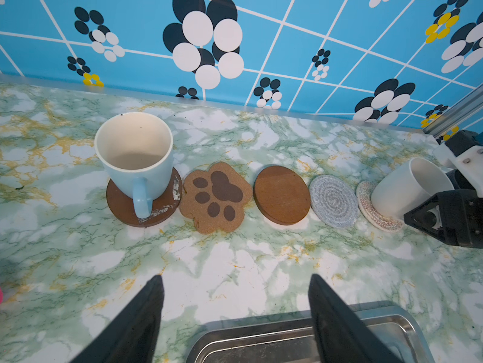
Panning a tight window horizontally from the light blue cup toward the brown disc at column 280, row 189: is that a pan to the right or left? right
Seen through the front of a slide of this image, which side holds the light blue cup, left or right? left
If I poke the white mug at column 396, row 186 on its right side, will it slide toward the centre of the photo? yes
The arm nudges the brown disc directly toward the white mug. In which image direction does the brown disc move, left or right? right
